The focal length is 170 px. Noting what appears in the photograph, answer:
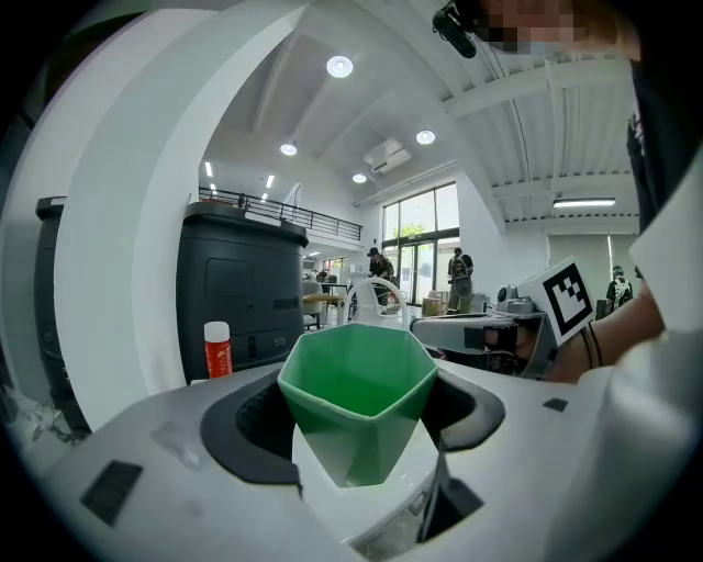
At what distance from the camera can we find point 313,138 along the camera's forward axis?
4148 millimetres

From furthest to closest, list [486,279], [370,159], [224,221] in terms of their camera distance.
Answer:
1. [370,159]
2. [486,279]
3. [224,221]

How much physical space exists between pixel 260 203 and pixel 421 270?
6.093 metres

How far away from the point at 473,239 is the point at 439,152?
3017mm

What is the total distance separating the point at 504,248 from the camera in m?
3.445

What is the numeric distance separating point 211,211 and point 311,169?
21.161 ft

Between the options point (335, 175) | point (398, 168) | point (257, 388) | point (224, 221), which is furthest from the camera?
point (335, 175)

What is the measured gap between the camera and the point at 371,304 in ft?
4.065

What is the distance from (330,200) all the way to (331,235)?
1.465 m

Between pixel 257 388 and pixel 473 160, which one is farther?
pixel 473 160

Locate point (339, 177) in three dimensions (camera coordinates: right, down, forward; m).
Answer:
(-0.610, -4.360, 6.295)

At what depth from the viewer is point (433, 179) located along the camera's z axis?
480.3 centimetres

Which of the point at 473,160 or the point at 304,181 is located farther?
the point at 304,181

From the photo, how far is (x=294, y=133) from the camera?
3706 millimetres

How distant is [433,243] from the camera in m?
5.298

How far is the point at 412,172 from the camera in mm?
4962

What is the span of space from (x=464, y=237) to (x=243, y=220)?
17.514 ft

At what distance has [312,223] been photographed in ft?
19.764

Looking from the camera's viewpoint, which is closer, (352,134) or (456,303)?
(456,303)

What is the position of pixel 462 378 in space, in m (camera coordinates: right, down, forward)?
(0.056, 0.051, 0.070)

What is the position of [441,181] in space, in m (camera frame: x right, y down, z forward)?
(2.881, -3.311, 4.681)

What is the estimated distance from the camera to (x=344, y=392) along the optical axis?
113 mm

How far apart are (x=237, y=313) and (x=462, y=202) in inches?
227.39
